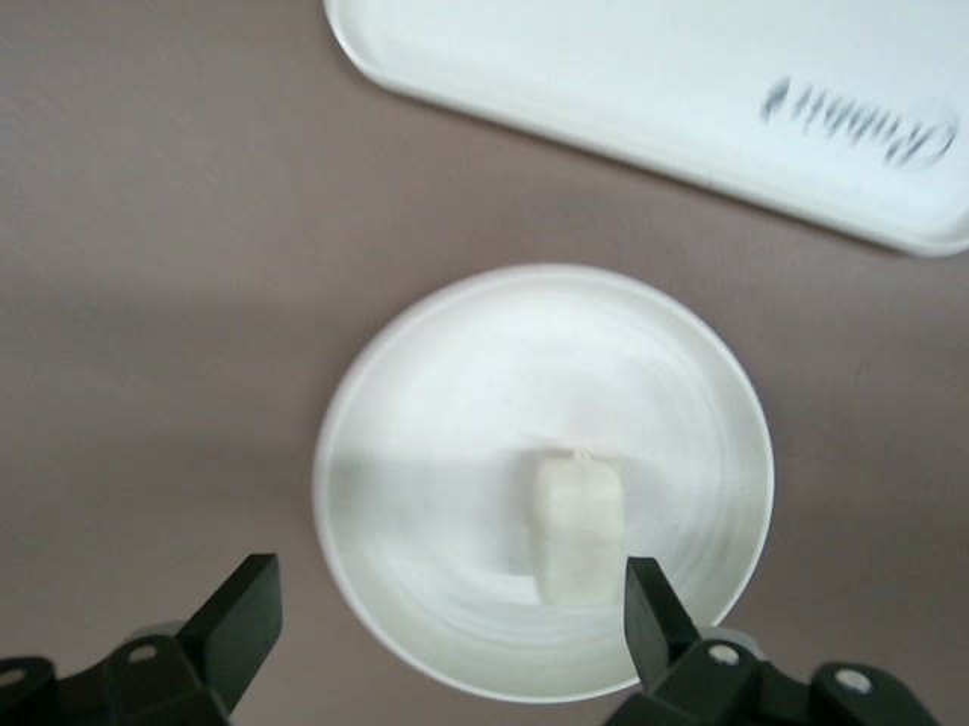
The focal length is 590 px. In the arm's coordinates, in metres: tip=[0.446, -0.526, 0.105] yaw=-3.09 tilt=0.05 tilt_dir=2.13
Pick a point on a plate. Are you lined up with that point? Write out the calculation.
Plate: pixel (441, 439)
Spot straight below the gripper: (461, 476)
Offset right in the image ≈ -0.009 m
Offset up in the image ≈ 0.018 m
Image right, in the arm's axes = (cos(yaw), sin(yaw)) = (cos(-3.09), sin(-3.09)) = (-0.999, -0.052)
Image up, in the arm's axes = (-sin(yaw), cos(yaw)) = (0.052, -0.999)
Move = offset right * image right + offset up * image up = -0.009 * (-0.999, -0.052) + 0.018 * (0.052, -0.999) = (0.010, -0.018) m
New position = tip + move = (0.446, -0.526) + (0.010, -0.018) = (0.456, -0.544) m
Distance to move = sqrt(0.010^2 + (-0.018)^2) = 0.021 m
Lined up (within 0.02 m)? 0.021 >= 0.02, so no
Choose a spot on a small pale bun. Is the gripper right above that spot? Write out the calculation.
Small pale bun: pixel (576, 527)
Spot straight below the gripper: (461, 476)
Offset right in the image ≈ 0.049 m
Offset up in the image ≈ -0.018 m
Image right, in the arm's axes = (cos(yaw), sin(yaw)) = (cos(-3.09), sin(-3.09)) = (-0.999, -0.052)
Image up, in the arm's axes = (-sin(yaw), cos(yaw)) = (0.052, -0.999)
Move = offset right * image right + offset up * image up = 0.049 * (-0.999, -0.052) + (-0.018) * (0.052, -0.999) = (-0.050, 0.015) m
New position = tip + move = (0.446, -0.526) + (-0.050, 0.015) = (0.396, -0.511) m
Distance to move = sqrt((-0.050)^2 + 0.015^2) = 0.052 m
Lined up (within 0.02 m)? 0.052 >= 0.02, so no
